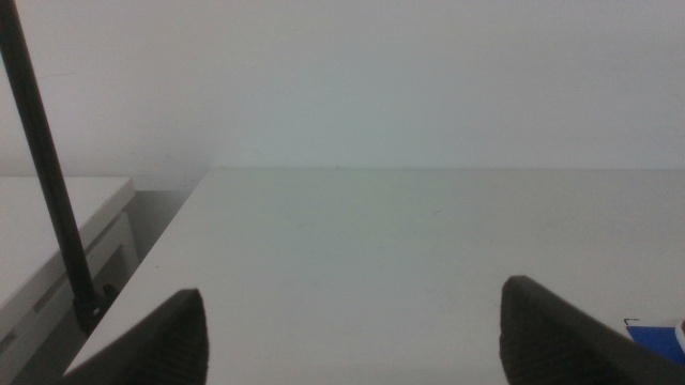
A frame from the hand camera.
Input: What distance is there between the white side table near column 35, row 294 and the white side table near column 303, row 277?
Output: about 0.238 m
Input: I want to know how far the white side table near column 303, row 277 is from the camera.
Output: about 0.420 m
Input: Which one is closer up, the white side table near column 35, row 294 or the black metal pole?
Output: the black metal pole
